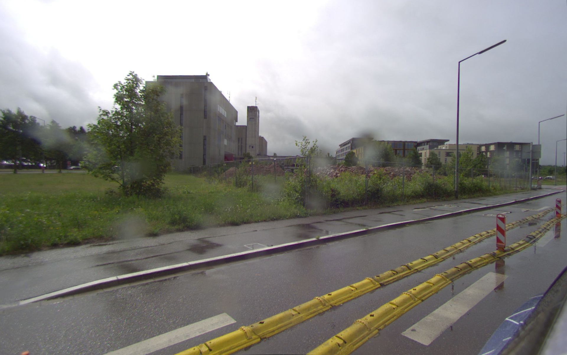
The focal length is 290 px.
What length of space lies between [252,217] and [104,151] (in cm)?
898

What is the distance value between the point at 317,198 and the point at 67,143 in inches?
2497

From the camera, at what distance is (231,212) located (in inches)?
332

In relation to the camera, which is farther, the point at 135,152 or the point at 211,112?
the point at 211,112

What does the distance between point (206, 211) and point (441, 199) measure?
13.8 meters

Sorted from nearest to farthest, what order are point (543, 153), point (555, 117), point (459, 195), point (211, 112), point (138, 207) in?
point (138, 207)
point (459, 195)
point (543, 153)
point (555, 117)
point (211, 112)

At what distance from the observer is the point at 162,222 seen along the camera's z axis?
7.30m

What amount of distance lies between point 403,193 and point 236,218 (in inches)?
402

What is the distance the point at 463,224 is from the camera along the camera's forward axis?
30.0ft

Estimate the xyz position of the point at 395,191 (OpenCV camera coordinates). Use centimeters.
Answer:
(578, 85, 1459)

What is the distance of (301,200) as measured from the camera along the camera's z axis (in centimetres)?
1072

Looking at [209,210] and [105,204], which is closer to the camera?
[209,210]

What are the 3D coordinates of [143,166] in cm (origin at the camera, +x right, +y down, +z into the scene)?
(-553, -28, 1191)

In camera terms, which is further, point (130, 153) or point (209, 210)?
point (130, 153)

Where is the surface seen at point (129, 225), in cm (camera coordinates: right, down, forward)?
(-344, 112, 670)

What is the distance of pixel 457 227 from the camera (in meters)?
8.62

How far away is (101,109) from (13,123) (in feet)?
163

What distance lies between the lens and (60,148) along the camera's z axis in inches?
2252

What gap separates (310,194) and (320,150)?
71.9 inches

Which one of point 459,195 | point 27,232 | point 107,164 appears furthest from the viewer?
point 459,195

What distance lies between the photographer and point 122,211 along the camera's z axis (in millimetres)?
8765

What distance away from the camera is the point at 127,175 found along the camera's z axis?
11.8 meters

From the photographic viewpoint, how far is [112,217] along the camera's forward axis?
7.37 meters
